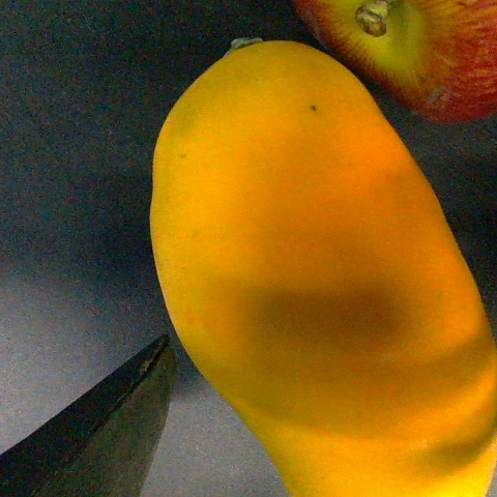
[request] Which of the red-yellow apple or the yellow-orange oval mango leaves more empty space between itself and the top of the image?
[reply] the yellow-orange oval mango
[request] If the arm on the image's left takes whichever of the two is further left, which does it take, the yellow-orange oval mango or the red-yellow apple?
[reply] the yellow-orange oval mango
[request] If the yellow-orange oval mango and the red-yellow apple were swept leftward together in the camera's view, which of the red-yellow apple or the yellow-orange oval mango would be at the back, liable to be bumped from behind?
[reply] the red-yellow apple
